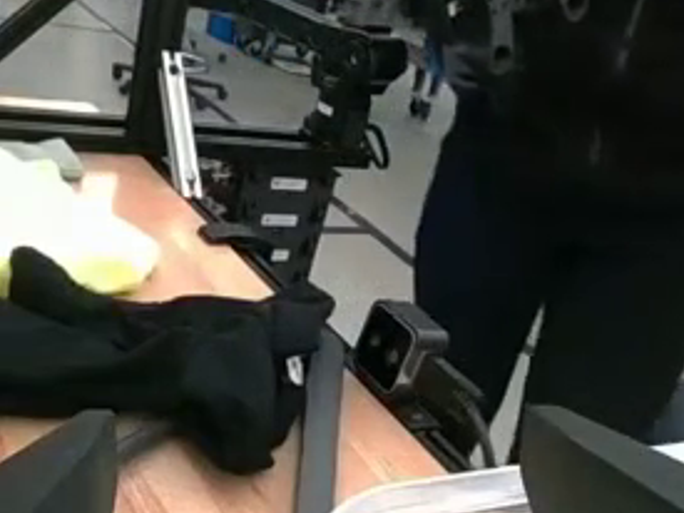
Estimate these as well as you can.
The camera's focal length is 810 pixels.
> depth check: the person at column 680, row 113 vs the surface at column 264, row 222, which is farther
A: the surface at column 264, row 222
B: the person at column 680, row 113
A
> Compared with the surface at column 262, row 466, is the surface at column 38, row 197 closer to the camera?
A: No
B: Yes
A
> What's the straight distance from the surface at column 262, row 466 over to the surface at column 113, row 123?
A: 546 mm
B: 953 mm
C: 1665 mm
D: 313 mm
A
> So how far away from us is the surface at column 217, row 168 in this picture?
A: 862 mm
B: 1224 mm
C: 1738 mm
D: 607 mm
A
> What's the spatial distance between the surface at column 264, row 222 and the person at column 680, row 113?
A: 302 mm
B: 150 mm
C: 428 mm
D: 213 mm
C
> Quick one: the surface at column 416, row 444 nearer the lens than the surface at column 645, row 28?
A: No
B: Yes
B
> How far from the surface at column 416, row 444 is the surface at column 645, row 28?
A: 209 mm
B: 106 mm
C: 807 mm
D: 411 mm
D
> how far is it the surface at column 38, row 197 to the surface at column 217, row 168
A: 325 mm
B: 151 mm
C: 71 mm
D: 698 mm
A
